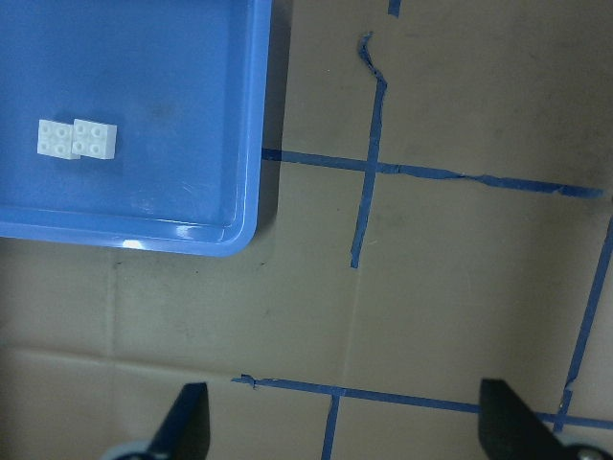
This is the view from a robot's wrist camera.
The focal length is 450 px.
gripper-frame up/down to the blue tray at (x=170, y=71) (inches; positive means down): -6.9
gripper lateral delta to the white block at (x=92, y=138) (inches; use signs: + is right): -8.4
side offset the blue tray at (x=170, y=71) (inches; positive means right): -5.5
